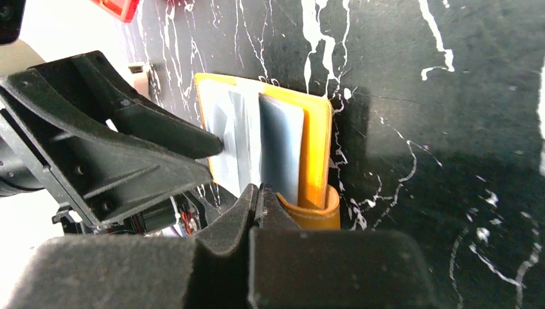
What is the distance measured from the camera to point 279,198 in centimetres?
13.4

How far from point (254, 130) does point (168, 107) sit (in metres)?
0.226

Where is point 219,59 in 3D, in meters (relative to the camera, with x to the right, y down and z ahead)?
(-0.041, -0.075, 0.212)

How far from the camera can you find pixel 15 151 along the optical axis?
0.528 feet

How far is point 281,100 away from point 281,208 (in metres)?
0.061

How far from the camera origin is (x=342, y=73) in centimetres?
12.3

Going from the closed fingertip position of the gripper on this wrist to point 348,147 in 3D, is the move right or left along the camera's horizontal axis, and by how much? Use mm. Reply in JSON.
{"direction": "right", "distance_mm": 43}

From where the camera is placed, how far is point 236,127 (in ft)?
0.653

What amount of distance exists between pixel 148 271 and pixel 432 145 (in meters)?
0.101

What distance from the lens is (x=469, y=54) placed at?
8.3 cm

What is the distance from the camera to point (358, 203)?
136 millimetres

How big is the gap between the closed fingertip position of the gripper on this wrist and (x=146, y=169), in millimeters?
80

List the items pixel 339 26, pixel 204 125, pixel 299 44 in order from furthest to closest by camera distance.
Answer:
1. pixel 204 125
2. pixel 299 44
3. pixel 339 26

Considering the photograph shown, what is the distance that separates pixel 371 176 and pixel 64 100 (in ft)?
0.573

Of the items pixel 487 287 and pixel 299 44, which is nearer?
pixel 487 287

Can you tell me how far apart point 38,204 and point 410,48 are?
0.734m

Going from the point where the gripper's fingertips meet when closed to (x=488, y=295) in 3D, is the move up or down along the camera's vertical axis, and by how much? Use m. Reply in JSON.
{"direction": "down", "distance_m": 0.031}

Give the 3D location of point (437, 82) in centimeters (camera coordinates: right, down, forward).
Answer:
(5.5, -2.5, 9.2)

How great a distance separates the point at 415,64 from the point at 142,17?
36.2 cm

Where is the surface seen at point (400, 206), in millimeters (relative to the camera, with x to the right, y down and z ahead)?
(54, 21, 117)

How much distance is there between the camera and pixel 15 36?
17.8cm

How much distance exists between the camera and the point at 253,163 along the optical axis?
0.193 m

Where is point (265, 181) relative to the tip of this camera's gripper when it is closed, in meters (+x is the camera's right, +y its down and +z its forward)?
(0.003, -0.002, 0.028)

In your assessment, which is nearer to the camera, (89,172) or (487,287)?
(487,287)

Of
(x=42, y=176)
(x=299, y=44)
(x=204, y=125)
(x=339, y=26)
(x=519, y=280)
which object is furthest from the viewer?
(x=204, y=125)

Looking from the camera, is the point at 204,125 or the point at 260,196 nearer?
the point at 260,196

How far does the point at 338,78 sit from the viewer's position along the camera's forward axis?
0.126 m
